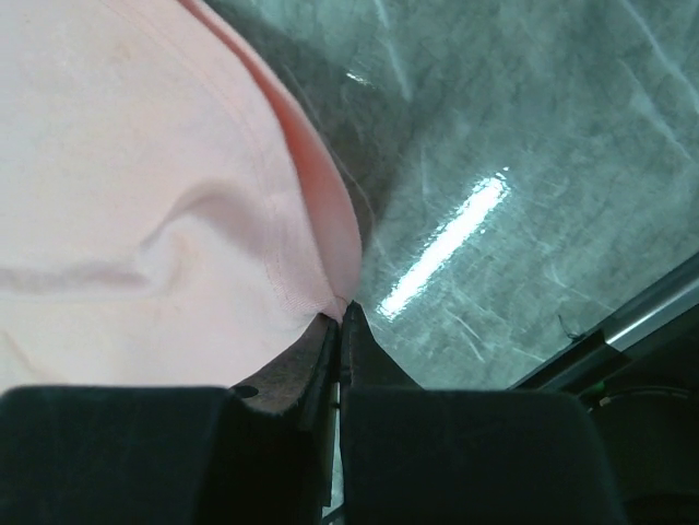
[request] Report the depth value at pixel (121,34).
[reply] 20 cm
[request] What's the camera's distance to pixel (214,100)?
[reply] 19 cm
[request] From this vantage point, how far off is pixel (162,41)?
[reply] 19 cm
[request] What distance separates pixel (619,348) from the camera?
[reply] 22 cm
